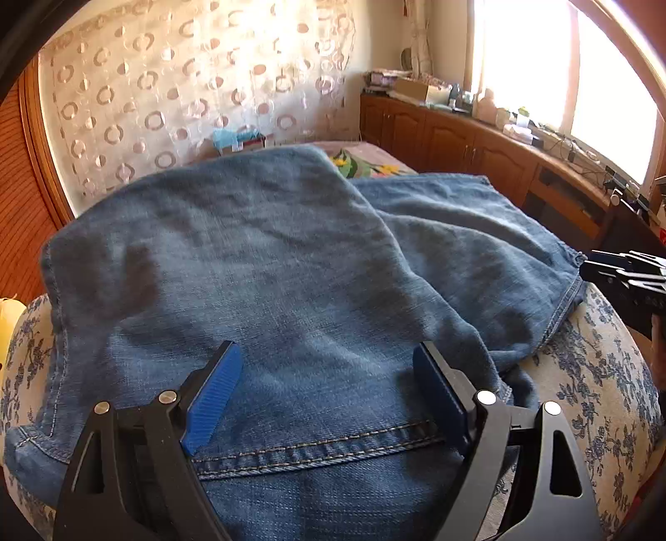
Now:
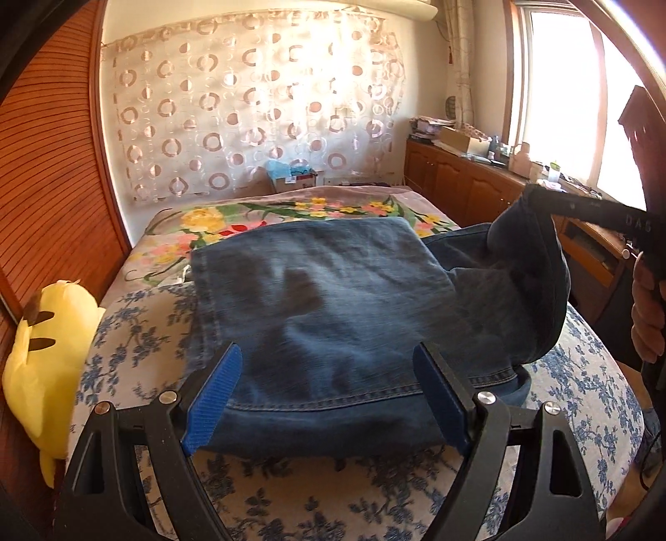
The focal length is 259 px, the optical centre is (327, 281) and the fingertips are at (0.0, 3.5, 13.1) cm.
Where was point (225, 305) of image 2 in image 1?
[71, 307]
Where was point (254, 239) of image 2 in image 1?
[96, 213]
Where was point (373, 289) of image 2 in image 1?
[251, 257]
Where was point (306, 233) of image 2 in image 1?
[158, 188]
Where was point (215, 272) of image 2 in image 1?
[60, 266]
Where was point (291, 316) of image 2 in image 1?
[125, 317]
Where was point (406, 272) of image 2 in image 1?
[313, 223]
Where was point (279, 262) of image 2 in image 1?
[119, 237]
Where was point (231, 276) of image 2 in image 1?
[73, 267]
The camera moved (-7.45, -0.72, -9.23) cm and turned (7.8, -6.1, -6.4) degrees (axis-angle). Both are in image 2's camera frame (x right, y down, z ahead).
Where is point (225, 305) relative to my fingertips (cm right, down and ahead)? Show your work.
Same point in image 1: (71, 307)
Lens distortion: too large to triangulate
Depth by eye ≈ 20.8 cm
Right of the camera ≈ -8.7 cm
Down from the camera ≈ 2.1 cm
Offset = (right, down, depth) - fingertips = (-8.7, 2.1, 20.8) - (0.0, 3.5, 13.1) = (-8.7, -1.4, 7.7) cm
Between the fingers? no
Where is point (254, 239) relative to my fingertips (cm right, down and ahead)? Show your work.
Same point in image 1: (96, 213)
Lens distortion: too large to triangulate
Depth by eye ≈ 24.7 cm
Right of the camera ≈ -7.2 cm
Down from the camera ≈ -4.1 cm
Offset = (right, down, depth) - fingertips = (-7.2, -4.1, 24.7) - (0.0, 3.5, 13.1) = (-7.2, -7.6, 11.6) cm
Between the fingers? no
